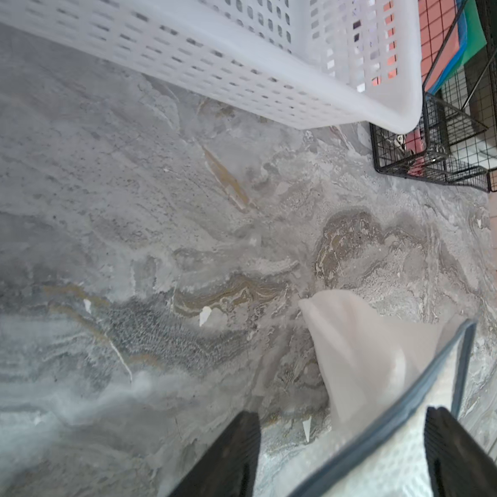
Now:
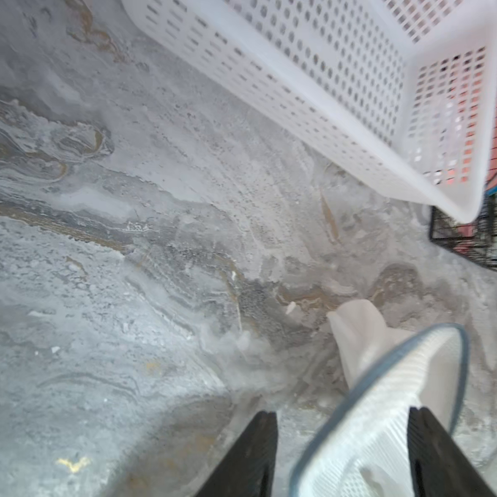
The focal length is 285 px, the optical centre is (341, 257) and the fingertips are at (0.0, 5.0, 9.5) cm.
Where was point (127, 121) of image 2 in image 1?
out of view
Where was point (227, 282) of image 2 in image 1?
[79, 319]
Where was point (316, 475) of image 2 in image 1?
out of view
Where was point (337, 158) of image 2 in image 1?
[214, 90]
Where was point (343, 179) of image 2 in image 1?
[233, 119]
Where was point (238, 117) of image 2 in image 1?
out of view
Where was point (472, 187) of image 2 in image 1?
[406, 81]
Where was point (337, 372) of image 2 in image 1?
[299, 367]
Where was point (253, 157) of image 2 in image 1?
[57, 117]
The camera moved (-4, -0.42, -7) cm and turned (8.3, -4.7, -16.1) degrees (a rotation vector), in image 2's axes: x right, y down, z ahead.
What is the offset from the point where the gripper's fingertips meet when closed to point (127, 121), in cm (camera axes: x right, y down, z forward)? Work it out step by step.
Match in image 1: out of view, so can't triangulate
Estimated depth ~ 18.5 cm
Right of the camera ~ -14.0 cm
Down from the camera ~ -8.4 cm
From the fingertips = (right, down, depth) - fingertips = (-14.0, -8.4, 18.5) - (0.0, 5.0, 9.5) = (-14.0, -13.4, 9.0) cm
Between the fingers? no
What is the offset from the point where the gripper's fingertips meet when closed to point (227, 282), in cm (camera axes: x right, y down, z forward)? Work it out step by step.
Match in image 1: (79, 319)
Lens distortion: small
Without the rotation = (79, 319) rotated by (-8.3, 4.7, 16.1) degrees = (102, 287)
Parallax in x = 102 - 227 = -125 px
Pixels from centre = 102 - 341 = -239 px
Depth = (focal length * move right - pixels from centre * move ahead) / parallax = (285 * (-4) - (-239) * (-7)) / (-125) = (-1140 - 1673) / (-125) = -2813 / (-125) = 22.5 cm
Right of the camera = (x - centre x) * depth / focal length = (227 - 341) * 22.5 / 285 = -9.0 cm
Down from the camera = (y - centre y) * depth / focal length = (282 - 257) * 22.5 / 285 = 2.0 cm
From the fingertips = (right, down, depth) - fingertips = (-9.0, 2.0, 22.5) - (0.0, 5.0, 9.5) = (-9.0, -3.0, 13.0) cm
Between the fingers? no
